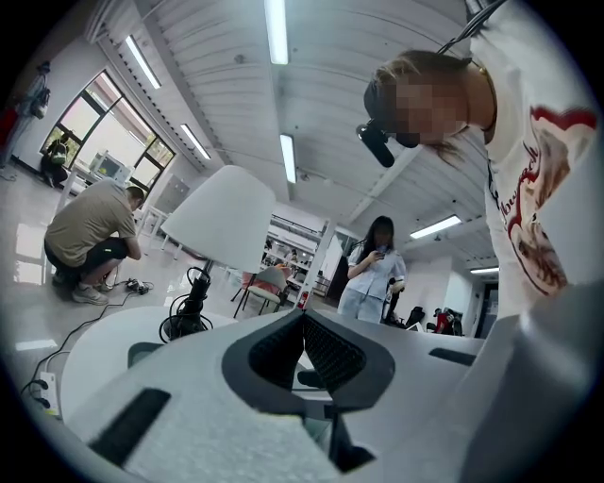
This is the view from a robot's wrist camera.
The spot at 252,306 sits 223 cm from the camera.
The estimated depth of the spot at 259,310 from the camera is 215 cm.
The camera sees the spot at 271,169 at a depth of 339 cm.
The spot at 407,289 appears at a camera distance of 445 cm.
